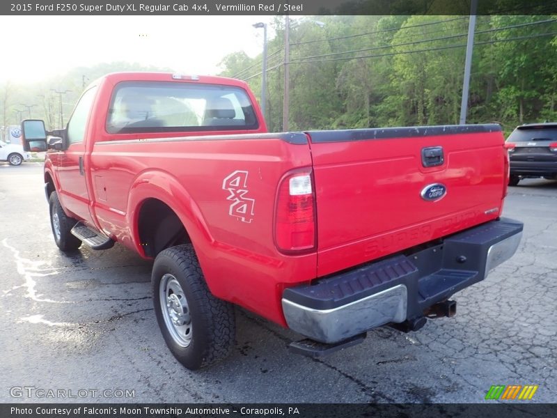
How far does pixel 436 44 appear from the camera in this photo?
3575 cm

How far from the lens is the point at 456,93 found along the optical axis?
35750mm

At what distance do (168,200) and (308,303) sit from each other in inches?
45.7

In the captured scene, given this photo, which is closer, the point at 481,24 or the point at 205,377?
the point at 205,377

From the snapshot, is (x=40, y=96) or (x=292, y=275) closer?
(x=292, y=275)

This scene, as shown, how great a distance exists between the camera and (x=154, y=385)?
8.54 ft

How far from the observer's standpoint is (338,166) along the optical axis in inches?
79.0

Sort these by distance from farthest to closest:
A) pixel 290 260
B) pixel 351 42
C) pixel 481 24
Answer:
pixel 351 42, pixel 481 24, pixel 290 260

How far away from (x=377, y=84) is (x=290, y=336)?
4367 cm

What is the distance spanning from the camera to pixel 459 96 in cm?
3581

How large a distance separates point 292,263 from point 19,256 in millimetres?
4789

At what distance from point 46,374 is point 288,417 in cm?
159

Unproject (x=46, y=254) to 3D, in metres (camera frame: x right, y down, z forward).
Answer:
(-2.96, 0.58, 5.49)

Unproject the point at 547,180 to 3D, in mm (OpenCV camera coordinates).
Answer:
(7765, -814, 12375)

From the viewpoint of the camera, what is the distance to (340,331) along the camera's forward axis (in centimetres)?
195

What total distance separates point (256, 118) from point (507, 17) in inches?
1132

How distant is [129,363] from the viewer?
2.85 m

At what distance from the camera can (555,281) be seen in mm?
4109

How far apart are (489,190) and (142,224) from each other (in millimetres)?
2514

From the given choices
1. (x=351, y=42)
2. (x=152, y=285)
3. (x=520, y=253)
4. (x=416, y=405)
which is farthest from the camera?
(x=351, y=42)

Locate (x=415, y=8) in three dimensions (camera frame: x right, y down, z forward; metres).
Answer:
(13.36, -19.54, 41.88)

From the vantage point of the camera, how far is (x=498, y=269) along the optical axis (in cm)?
450

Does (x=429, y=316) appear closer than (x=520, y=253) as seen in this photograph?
Yes
